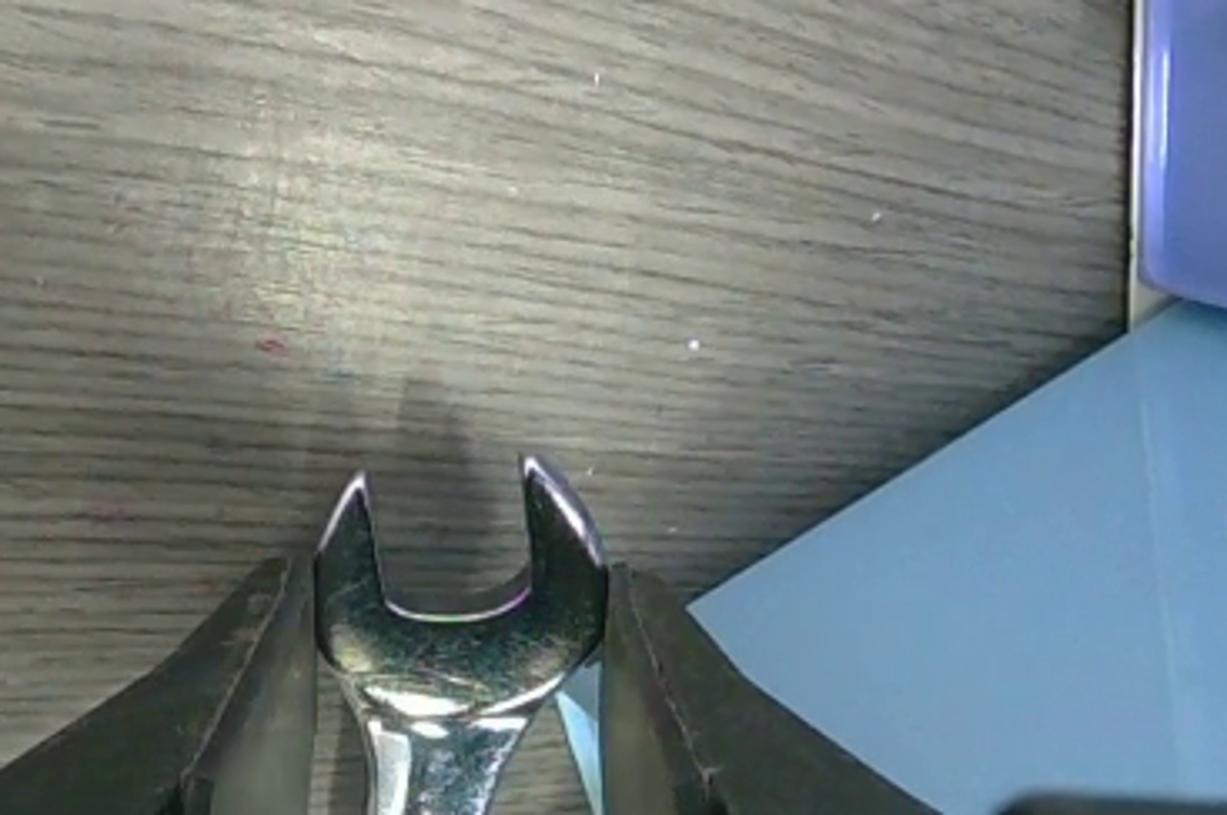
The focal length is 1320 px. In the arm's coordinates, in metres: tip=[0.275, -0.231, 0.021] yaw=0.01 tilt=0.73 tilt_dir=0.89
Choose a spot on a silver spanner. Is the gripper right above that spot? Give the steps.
Silver spanner: at (442, 689)
Spot straight below the gripper: (442, 595)
Offset right in the image: about -0.001 m
Offset up in the image: about -0.010 m
Image right, in the arm's axes = (cos(yaw), sin(yaw)) = (cos(0.01), sin(0.01)) = (1.000, 0.010)
Image up, in the arm's axes = (-sin(yaw), cos(yaw)) = (-0.010, 1.000)
Move = offset right * image right + offset up * image up = -0.001 * (1.000, 0.010) + (-0.010) * (-0.010, 1.000) = (-0.001, -0.010) m
New position = tip + move = (0.275, -0.231) + (-0.001, -0.010) = (0.274, -0.241) m
Length of the move = sqrt((-0.001)^2 + (-0.010)^2) = 0.010 m
Lined up (within 0.02 m)? 0.010 < 0.02, so yes
